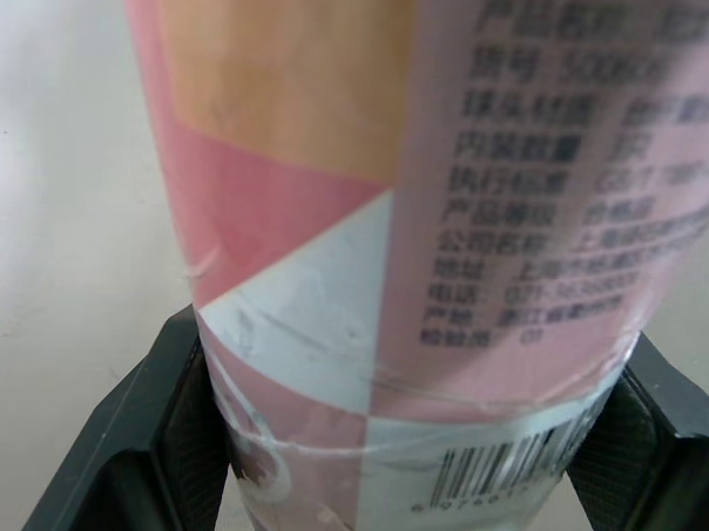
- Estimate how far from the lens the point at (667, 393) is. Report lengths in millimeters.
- 62mm.
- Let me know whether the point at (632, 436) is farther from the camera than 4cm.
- Yes.
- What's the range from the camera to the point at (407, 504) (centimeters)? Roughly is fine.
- 6cm.
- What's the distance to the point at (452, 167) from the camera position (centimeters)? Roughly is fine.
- 4cm.
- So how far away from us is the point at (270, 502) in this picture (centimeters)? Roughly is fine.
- 7cm.
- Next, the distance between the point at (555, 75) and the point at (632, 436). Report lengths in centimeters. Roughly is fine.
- 5cm.
